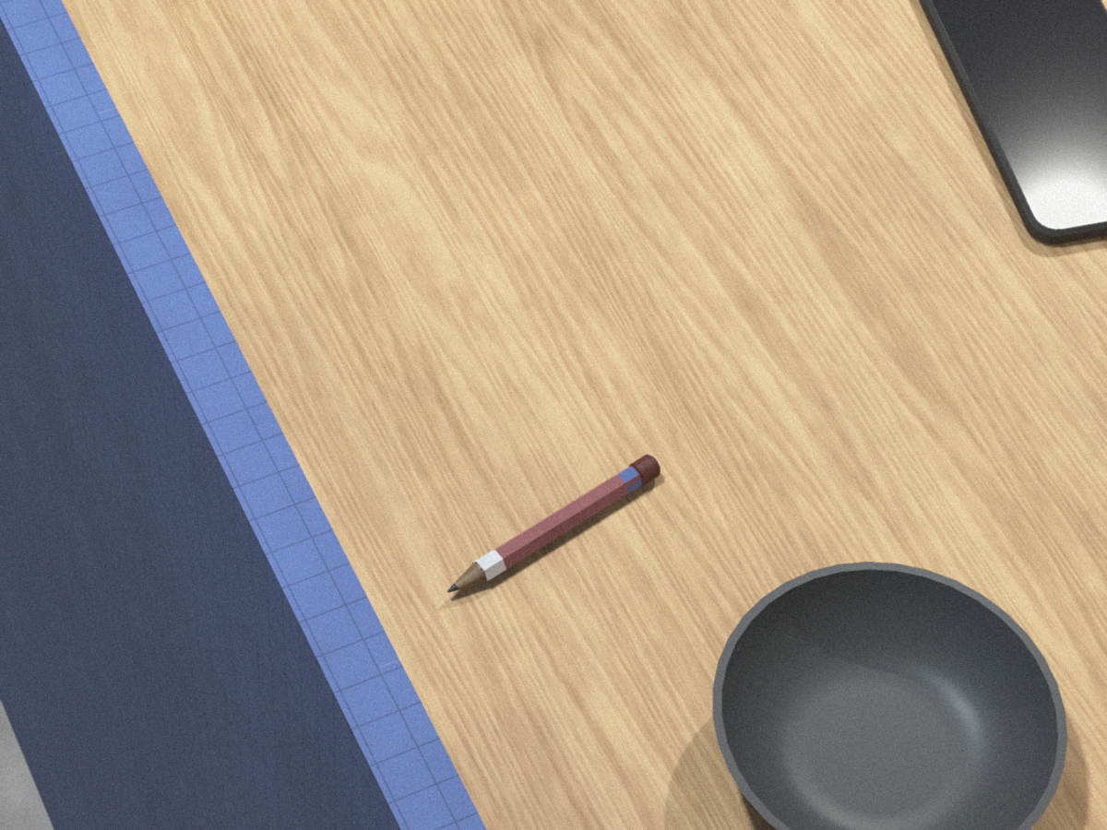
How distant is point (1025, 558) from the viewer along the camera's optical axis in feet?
2.893

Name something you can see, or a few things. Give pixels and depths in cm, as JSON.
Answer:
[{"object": "bowl", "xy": [887, 705], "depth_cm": 84.0}]

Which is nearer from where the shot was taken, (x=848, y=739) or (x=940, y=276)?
(x=848, y=739)

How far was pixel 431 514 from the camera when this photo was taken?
877mm

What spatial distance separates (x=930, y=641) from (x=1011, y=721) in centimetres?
3.8

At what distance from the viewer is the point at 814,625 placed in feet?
2.771

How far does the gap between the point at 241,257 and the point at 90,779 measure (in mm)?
535

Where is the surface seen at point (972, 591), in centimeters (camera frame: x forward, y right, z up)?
(84.0, 13.7, -5.8)

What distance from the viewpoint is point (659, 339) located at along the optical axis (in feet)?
3.039

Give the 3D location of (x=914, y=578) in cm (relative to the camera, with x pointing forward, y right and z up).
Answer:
(84.3, 11.9, -5.4)

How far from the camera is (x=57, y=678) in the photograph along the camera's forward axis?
4.488 ft

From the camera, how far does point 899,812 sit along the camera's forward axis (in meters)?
0.818

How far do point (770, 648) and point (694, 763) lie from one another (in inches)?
1.77

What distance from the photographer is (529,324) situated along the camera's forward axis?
0.927m

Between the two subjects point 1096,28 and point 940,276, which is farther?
point 1096,28

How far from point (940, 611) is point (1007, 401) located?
0.108 meters

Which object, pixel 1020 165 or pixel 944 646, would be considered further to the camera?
pixel 1020 165

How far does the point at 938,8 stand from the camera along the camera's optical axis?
1.020m
